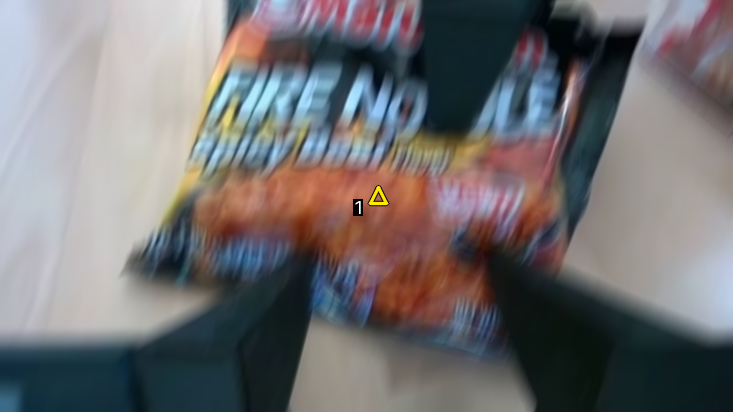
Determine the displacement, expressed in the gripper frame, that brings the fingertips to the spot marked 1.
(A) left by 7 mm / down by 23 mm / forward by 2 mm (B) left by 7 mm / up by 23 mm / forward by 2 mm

(B)

